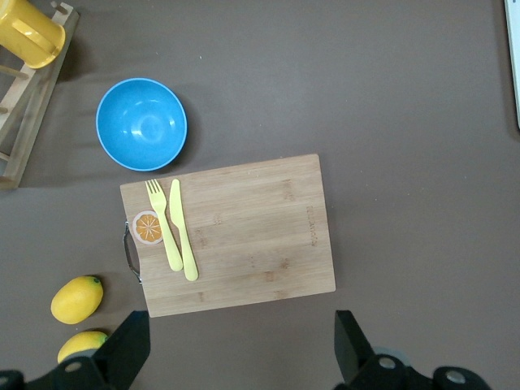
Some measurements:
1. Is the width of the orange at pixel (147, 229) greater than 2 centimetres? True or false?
true
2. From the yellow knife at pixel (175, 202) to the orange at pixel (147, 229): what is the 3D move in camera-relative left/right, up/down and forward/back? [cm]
left 4.9 centimetres; down 4.4 centimetres; forward 0.5 centimetres
